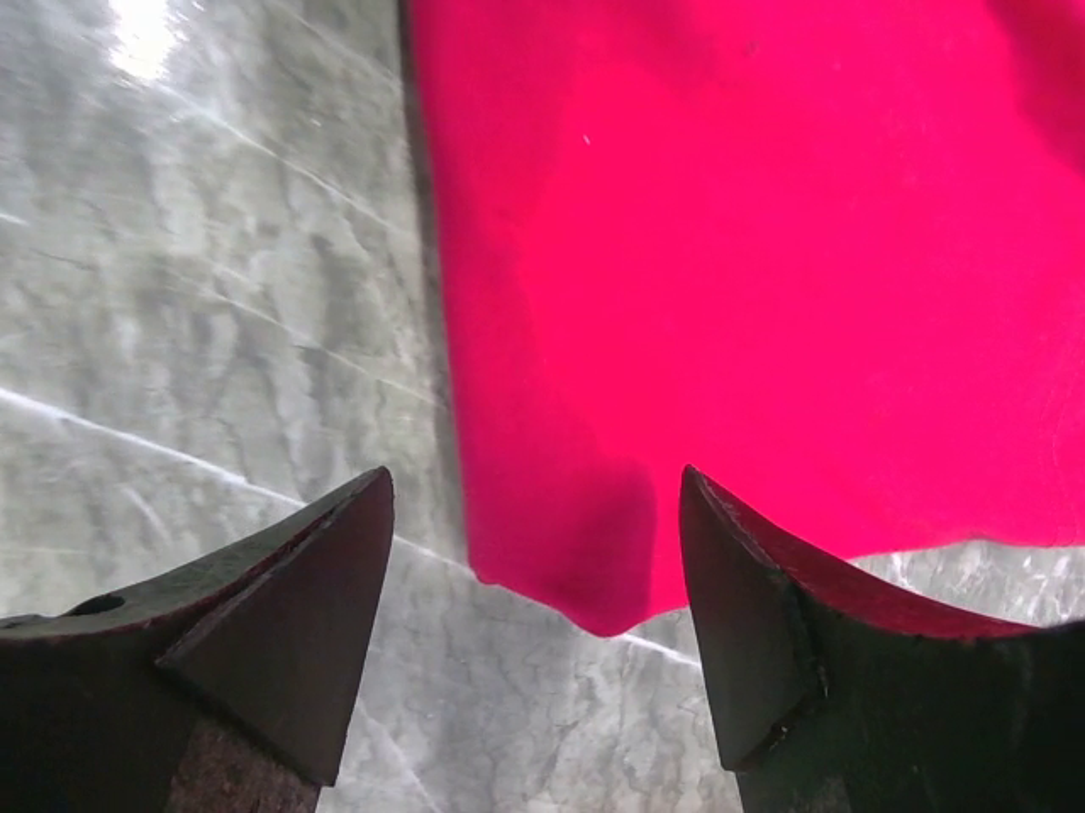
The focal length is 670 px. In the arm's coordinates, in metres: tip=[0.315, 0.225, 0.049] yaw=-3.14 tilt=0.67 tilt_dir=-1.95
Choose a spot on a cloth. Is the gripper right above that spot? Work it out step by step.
Cloth: at (763, 244)
Where the gripper would land: (502, 440)
Gap right in the picture ~ 0.073 m
Gap up in the picture ~ 0.051 m
Picture right, in the arm's axes = (cos(yaw), sin(yaw)) = (cos(-3.14), sin(-3.14)) = (-1.000, -0.002)
Picture up, in the arm's axes = (-sin(yaw), cos(yaw)) = (0.002, -1.000)
Move = gap right * picture right + gap up * picture up = 0.073 * (-1.000, -0.002) + 0.051 * (0.002, -1.000) = (-0.073, -0.051) m
New position = tip + move = (0.315, 0.225) + (-0.073, -0.051) = (0.242, 0.174) m
Length of the move = sqrt((-0.073)**2 + (-0.051)**2) = 0.089 m
Lined up (within 0.02 m)? 0.089 >= 0.02, so no
